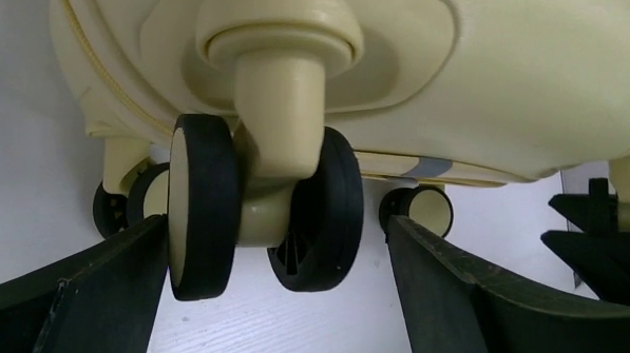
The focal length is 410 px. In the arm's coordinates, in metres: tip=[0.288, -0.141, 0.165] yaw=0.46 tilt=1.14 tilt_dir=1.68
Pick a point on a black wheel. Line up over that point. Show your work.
Black wheel: pixel (110, 220)
Spot straight below the gripper: (279, 223)
Error right in the picture ≈ -0.027 m
Error up in the picture ≈ 0.006 m
Picture right, in the arm's axes = (cos(yaw), sin(yaw)) = (cos(0.46), sin(0.46)) = (0.896, 0.444)
Picture up, in the arm's axes = (-sin(yaw), cos(yaw)) = (-0.444, 0.896)
Move = error right * picture right + error up * picture up = -0.027 * (0.896, 0.444) + 0.006 * (-0.444, 0.896) = (-0.027, -0.007) m
Target = tip + move = (0.288, -0.141) + (-0.027, -0.007) = (0.261, -0.148) m
Distance to move = sqrt((-0.027)^2 + (-0.007)^2) = 0.028 m
Already lined up (within 0.02 m)? 0.028 >= 0.02, so no
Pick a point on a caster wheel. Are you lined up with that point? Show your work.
Caster wheel: pixel (204, 185)
Spot straight below the gripper: (279, 223)
Error right in the picture ≈ -0.044 m
Error up in the picture ≈ 0.008 m
Picture right, in the arm's axes = (cos(yaw), sin(yaw)) = (cos(0.46), sin(0.46)) = (0.896, 0.444)
Picture up, in the arm's axes = (-sin(yaw), cos(yaw)) = (-0.444, 0.896)
Move = error right * picture right + error up * picture up = -0.044 * (0.896, 0.444) + 0.008 * (-0.444, 0.896) = (-0.043, -0.012) m
Target = tip + move = (0.288, -0.141) + (-0.043, -0.012) = (0.245, -0.153) m
Distance to move = sqrt((-0.043)^2 + (-0.012)^2) = 0.045 m
Lined up (within 0.02 m)? 0.045 >= 0.02, so no
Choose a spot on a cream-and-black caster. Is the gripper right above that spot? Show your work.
Cream-and-black caster: pixel (426, 204)
Spot straight below the gripper: (279, 223)
Error right in the picture ≈ 0.239 m
Error up in the picture ≈ 0.023 m
Picture right, in the arm's axes = (cos(yaw), sin(yaw)) = (cos(0.46), sin(0.46)) = (0.896, 0.444)
Picture up, in the arm's axes = (-sin(yaw), cos(yaw)) = (-0.444, 0.896)
Move = error right * picture right + error up * picture up = 0.239 * (0.896, 0.444) + 0.023 * (-0.444, 0.896) = (0.204, 0.127) m
Target = tip + move = (0.288, -0.141) + (0.204, 0.127) = (0.492, -0.014) m
Distance to move = sqrt(0.204^2 + 0.127^2) = 0.240 m
Lined up (within 0.02 m)? 0.240 >= 0.02, so no
